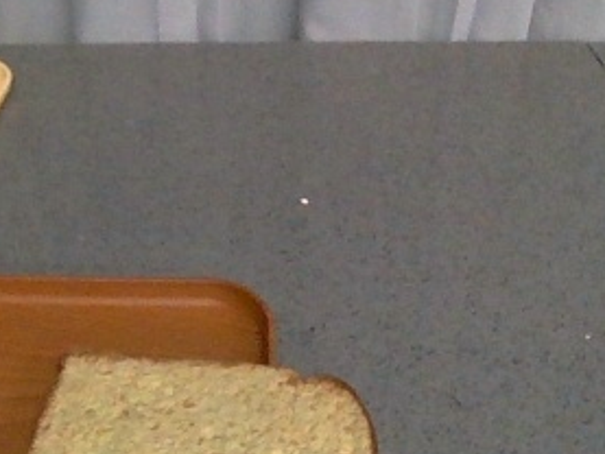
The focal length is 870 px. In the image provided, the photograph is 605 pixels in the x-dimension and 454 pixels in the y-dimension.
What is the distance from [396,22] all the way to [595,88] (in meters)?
0.154

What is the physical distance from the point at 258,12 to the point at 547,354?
0.381 meters

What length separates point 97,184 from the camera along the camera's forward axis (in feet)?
1.740

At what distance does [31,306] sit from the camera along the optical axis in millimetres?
442

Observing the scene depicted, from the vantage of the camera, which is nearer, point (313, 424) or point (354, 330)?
point (313, 424)

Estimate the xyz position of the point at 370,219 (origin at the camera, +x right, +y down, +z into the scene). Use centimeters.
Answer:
(3.8, -0.5, 51.7)

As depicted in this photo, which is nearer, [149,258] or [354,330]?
[354,330]

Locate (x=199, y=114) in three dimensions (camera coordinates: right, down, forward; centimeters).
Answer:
(-7.3, -8.0, 60.6)

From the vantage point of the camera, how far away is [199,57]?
675 millimetres

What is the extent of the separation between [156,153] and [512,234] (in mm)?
225

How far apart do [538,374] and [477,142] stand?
204mm

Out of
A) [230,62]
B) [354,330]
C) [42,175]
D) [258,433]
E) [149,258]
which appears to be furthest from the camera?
[230,62]

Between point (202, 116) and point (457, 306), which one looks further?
point (202, 116)

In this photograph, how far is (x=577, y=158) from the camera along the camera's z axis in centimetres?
58.3

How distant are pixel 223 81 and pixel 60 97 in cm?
12.2

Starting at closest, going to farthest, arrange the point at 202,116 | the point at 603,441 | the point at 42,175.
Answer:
the point at 603,441, the point at 42,175, the point at 202,116

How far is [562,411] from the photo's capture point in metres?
0.414

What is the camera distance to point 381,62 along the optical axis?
26.87 inches

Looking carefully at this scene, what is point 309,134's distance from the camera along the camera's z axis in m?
0.591

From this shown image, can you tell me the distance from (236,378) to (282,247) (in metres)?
0.119

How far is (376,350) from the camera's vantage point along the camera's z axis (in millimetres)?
436

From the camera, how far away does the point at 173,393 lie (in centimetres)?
38.3

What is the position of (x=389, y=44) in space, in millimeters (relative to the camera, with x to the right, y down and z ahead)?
(69, -147, 704)
